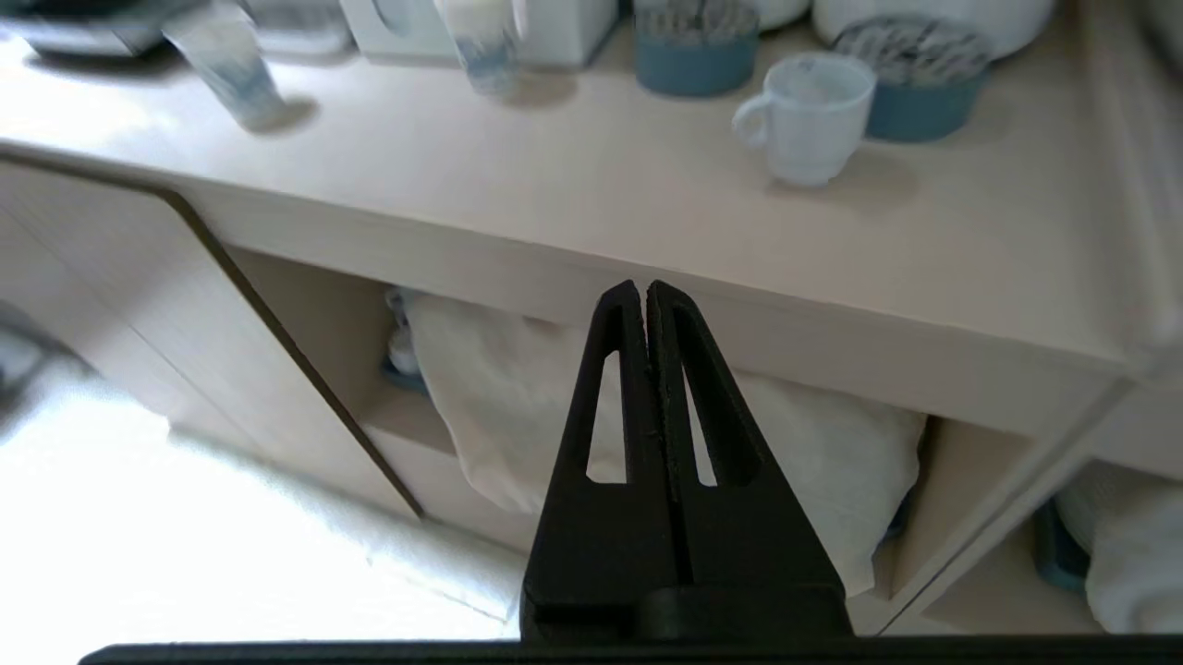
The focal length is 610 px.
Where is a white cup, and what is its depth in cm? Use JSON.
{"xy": [802, 121], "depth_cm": 41.0}
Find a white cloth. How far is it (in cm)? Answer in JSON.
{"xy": [499, 358], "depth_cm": 83.6}
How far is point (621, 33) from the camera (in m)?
0.66
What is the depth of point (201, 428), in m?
1.38
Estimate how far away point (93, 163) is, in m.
0.62
